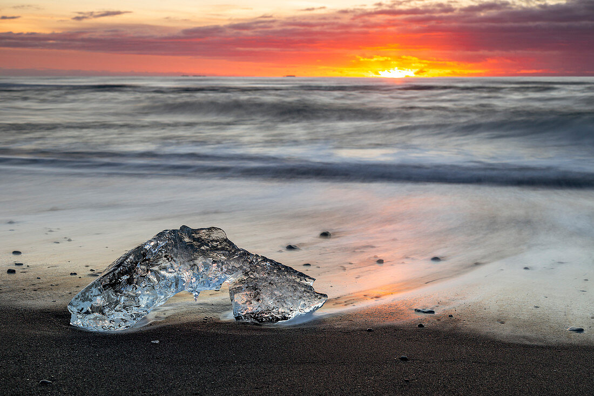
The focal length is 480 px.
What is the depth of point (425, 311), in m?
2.107
